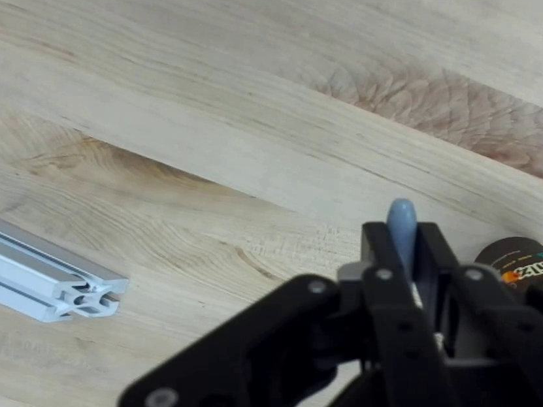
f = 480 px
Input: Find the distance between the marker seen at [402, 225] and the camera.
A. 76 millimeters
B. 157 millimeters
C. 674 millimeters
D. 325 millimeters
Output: B
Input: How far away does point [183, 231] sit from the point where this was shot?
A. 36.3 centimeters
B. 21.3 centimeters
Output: A
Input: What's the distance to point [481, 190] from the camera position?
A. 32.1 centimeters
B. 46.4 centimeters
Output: A
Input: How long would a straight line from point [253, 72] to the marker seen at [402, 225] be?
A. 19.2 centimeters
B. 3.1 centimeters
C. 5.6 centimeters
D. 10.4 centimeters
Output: A
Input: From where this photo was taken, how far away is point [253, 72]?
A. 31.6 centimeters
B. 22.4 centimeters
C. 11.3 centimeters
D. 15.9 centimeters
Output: A
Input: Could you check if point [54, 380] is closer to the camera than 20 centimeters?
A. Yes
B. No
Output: B
